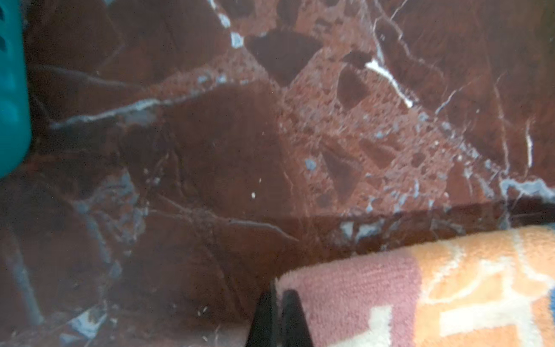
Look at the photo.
[INFO] the spot at column 465, row 141 camera distance (centimeters): 12.9
[INFO] lens-to-spot at column 407, row 145 distance (centimeters): 12.7
[INFO] estimated depth of the spot at column 267, row 252 (centimeters): 12.2
[INFO] the spot at column 160, row 58 depth (centimeters): 11.7
